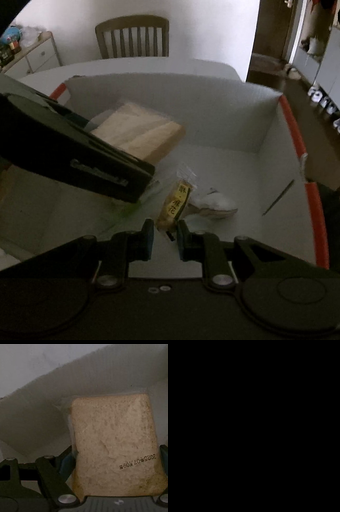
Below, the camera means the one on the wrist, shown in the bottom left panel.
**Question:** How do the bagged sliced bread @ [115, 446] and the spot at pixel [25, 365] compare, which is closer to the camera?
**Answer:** I'd say the bagged sliced bread @ [115, 446].

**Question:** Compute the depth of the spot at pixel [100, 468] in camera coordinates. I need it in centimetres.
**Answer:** I'd estimate 13.5 cm.

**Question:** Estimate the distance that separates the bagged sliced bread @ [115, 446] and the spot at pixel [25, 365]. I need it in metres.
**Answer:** Just about 0.262 m.

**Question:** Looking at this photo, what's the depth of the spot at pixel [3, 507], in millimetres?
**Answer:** Approximately 59 mm.

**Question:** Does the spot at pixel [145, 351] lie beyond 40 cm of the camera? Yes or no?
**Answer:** no

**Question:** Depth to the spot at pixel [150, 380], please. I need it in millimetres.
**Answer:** Depth: 241 mm.

